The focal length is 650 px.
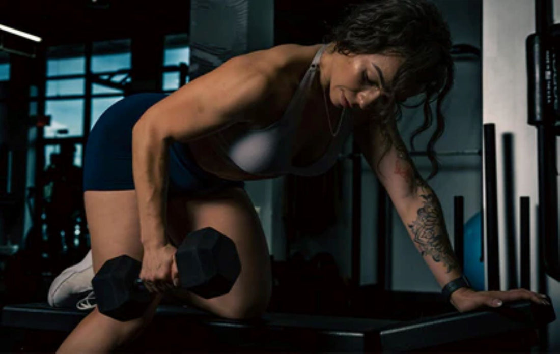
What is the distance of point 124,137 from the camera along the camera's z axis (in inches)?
63.1

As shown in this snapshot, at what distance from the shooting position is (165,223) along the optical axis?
1291 mm

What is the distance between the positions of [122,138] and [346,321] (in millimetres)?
746

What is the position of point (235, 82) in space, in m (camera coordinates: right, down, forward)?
(-0.08, -0.18, 1.24)

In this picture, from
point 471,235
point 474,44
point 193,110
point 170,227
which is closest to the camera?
point 193,110

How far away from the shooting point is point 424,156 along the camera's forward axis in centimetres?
509

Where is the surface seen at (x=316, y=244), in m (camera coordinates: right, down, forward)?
(0.31, 0.56, 5.42)

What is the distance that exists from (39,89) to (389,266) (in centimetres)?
581

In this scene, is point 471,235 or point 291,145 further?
point 471,235

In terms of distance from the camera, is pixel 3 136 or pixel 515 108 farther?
pixel 3 136

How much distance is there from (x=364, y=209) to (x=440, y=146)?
81 cm

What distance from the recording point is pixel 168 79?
26.2 ft

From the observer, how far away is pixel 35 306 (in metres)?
1.82

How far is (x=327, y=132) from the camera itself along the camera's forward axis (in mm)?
1489

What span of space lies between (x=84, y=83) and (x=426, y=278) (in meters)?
5.33

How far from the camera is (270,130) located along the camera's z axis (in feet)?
4.42

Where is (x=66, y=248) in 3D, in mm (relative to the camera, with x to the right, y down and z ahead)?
(-2322, 778, 7102)

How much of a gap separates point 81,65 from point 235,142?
25.8 feet

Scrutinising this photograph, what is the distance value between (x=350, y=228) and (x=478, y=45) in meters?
1.82

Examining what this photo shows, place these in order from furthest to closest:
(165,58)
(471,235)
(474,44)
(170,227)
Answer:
(165,58) → (474,44) → (471,235) → (170,227)

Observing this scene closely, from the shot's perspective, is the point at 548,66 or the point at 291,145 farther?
the point at 548,66

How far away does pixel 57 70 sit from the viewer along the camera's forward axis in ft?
29.1

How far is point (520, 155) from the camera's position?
189cm
